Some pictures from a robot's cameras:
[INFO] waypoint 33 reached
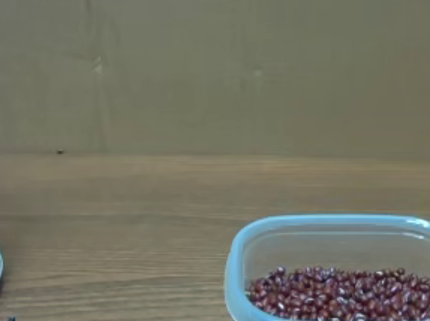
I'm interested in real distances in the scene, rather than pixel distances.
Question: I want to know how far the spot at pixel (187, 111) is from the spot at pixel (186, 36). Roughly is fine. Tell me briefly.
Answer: Around 91 millimeters.

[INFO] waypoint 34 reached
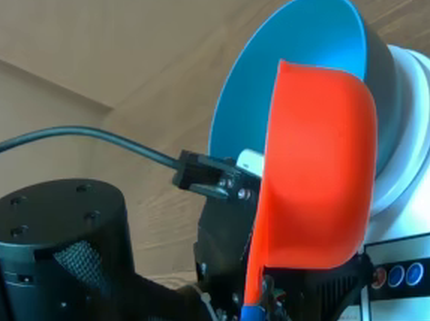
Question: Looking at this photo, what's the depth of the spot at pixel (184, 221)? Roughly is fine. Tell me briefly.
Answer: Roughly 623 millimeters.

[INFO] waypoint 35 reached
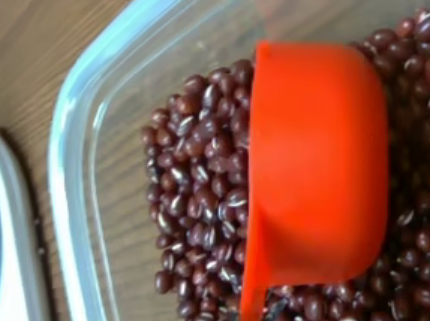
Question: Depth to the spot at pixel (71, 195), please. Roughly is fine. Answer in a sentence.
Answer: The depth is 153 millimeters.

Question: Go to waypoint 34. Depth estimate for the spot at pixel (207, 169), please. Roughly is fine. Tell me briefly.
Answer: Close to 257 millimeters.

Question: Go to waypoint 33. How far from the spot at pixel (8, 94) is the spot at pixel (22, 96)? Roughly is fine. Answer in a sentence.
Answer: It comes to 18 millimeters.

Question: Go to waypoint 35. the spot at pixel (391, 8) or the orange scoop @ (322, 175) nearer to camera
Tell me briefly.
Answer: Going with the orange scoop @ (322, 175).

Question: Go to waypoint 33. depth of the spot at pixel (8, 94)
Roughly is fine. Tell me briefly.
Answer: Depth: 626 millimeters.

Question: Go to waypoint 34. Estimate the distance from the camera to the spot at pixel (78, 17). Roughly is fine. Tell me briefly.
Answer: Maybe 763 millimeters.

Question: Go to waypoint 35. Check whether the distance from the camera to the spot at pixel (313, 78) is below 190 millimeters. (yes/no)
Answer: Yes.

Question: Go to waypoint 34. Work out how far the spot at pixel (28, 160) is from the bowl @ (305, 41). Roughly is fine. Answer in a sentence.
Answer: I get 735 millimeters.

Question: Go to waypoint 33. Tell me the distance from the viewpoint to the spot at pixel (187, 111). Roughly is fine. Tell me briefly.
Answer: Roughly 612 millimeters.

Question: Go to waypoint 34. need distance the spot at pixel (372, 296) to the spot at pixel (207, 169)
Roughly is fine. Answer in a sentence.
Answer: They're about 155 millimeters apart.

